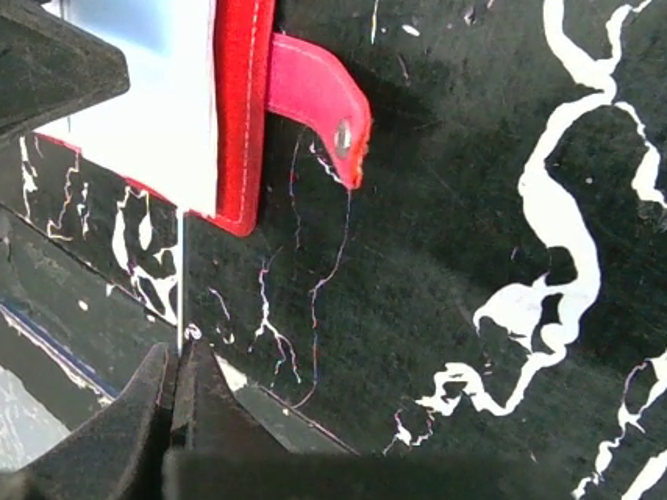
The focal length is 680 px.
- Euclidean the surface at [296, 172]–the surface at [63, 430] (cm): 25.1
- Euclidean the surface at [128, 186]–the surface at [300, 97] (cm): 9.3
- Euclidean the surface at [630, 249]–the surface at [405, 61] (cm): 6.5
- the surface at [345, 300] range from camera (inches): 8.2
